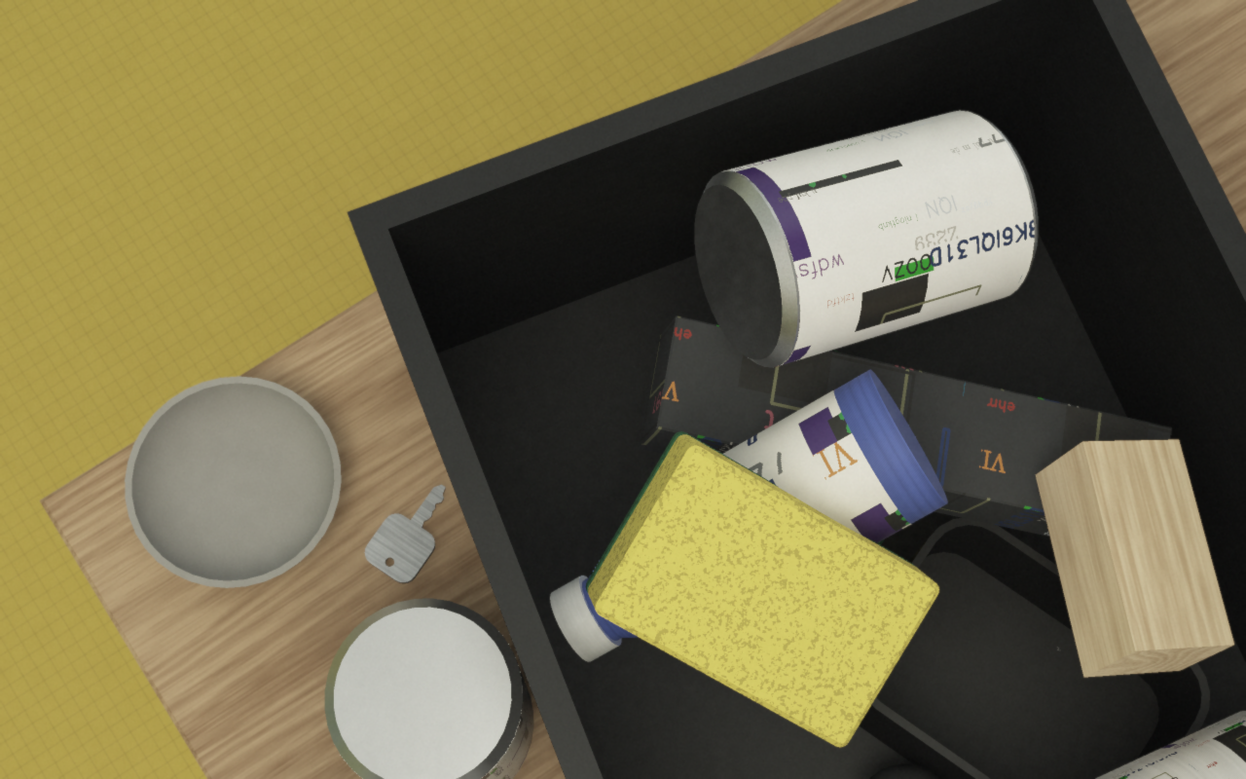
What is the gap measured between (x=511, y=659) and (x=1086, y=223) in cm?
30.7

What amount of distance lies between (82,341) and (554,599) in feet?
3.091

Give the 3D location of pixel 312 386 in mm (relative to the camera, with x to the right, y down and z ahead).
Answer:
(-138, -2, 860)

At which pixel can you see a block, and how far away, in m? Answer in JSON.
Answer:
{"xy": [1132, 558], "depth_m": 0.694}

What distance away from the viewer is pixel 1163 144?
0.712 metres

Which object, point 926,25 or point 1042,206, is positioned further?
point 1042,206

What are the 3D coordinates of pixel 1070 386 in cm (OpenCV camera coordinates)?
(19.9, -0.2, 85.9)

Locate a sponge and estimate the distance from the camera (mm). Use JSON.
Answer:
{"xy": [759, 590], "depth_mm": 662}

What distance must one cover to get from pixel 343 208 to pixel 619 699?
853 mm

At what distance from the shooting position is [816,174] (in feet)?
2.265

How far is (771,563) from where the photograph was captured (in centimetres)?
66.1

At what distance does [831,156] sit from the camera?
27.57 inches

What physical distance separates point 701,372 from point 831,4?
3.216 ft

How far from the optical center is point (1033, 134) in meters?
0.837

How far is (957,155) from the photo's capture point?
705 millimetres

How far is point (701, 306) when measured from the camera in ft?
2.847

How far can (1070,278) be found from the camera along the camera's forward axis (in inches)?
33.84

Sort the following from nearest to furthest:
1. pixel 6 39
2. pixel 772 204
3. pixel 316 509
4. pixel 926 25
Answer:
pixel 772 204 → pixel 926 25 → pixel 316 509 → pixel 6 39

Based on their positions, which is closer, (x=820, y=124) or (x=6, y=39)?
(x=820, y=124)
